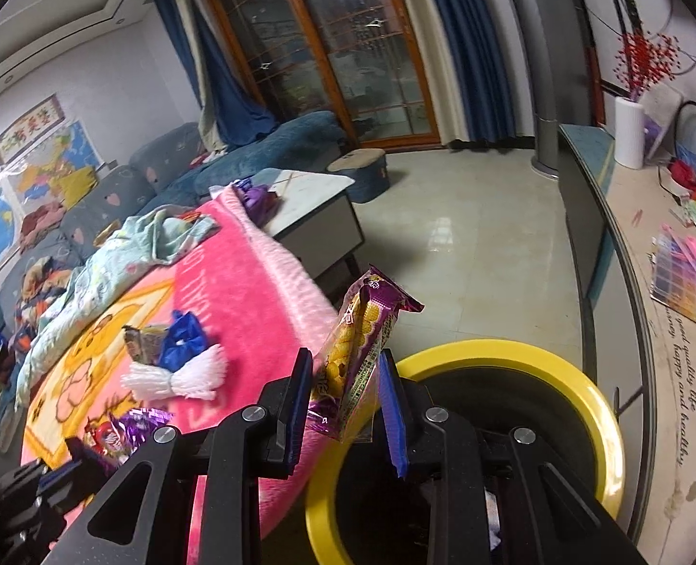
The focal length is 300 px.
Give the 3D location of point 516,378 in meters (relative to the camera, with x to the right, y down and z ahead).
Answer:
(0.162, 0.091, 0.238)

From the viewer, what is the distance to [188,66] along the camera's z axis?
1.903 metres

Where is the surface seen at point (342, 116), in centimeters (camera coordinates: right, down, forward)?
(-3.9, -140.5, 222.1)

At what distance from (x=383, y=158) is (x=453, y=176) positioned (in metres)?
0.425

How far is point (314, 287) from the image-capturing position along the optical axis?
1.068 ft

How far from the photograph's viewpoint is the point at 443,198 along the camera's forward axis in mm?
1443

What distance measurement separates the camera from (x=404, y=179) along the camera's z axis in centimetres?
173.6

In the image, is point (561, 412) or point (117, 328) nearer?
point (561, 412)

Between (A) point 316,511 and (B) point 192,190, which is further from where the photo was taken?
(B) point 192,190

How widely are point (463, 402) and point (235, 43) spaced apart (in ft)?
10.132

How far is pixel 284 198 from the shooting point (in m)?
0.947

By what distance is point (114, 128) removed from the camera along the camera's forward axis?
201.3 cm

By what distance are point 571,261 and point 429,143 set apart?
1492mm

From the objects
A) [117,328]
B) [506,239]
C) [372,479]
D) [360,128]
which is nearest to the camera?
[372,479]

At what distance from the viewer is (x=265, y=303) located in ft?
1.088

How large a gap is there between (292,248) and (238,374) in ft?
2.109

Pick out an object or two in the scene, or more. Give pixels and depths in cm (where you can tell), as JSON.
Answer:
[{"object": "TV stand", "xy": [636, 239]}, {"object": "teal cloth", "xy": [121, 263], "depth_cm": 53.1}, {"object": "low white table", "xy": [314, 206], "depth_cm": 84.5}, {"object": "bin", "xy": [602, 412]}]

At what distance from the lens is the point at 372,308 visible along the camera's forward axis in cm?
12.1
